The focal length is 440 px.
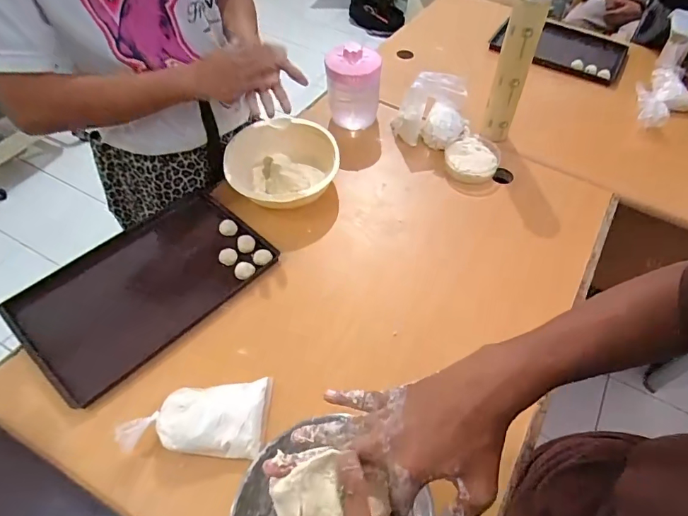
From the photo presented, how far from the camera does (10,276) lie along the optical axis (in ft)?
5.539

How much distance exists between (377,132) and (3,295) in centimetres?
147.5

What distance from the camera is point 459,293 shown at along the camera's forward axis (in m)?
0.854

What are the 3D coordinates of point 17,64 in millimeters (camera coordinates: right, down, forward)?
(-420, -252, 614)

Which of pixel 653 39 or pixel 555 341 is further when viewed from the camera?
pixel 653 39

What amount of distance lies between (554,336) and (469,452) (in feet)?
0.385

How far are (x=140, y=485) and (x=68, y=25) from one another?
0.640 metres

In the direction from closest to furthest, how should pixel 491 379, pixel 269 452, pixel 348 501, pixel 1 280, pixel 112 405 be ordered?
pixel 348 501, pixel 491 379, pixel 269 452, pixel 112 405, pixel 1 280

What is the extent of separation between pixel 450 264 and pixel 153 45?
0.643 metres

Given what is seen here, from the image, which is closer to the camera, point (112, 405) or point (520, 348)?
point (520, 348)

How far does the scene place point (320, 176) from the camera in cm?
91.4

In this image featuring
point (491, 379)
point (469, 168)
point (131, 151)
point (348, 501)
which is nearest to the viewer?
point (348, 501)

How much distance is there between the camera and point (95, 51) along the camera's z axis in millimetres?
703

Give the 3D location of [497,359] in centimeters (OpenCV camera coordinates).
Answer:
(12.3, 8.1, 33.7)

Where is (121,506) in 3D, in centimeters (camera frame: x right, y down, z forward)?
(-27.4, 31.0, 57.5)

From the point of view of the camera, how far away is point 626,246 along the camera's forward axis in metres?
0.926

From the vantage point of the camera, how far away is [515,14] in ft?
2.705

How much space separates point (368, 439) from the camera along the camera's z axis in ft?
1.093

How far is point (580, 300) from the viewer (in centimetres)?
75.8

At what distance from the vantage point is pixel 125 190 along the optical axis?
90.6 cm

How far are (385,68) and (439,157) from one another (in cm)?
44.9

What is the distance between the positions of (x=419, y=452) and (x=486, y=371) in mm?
80
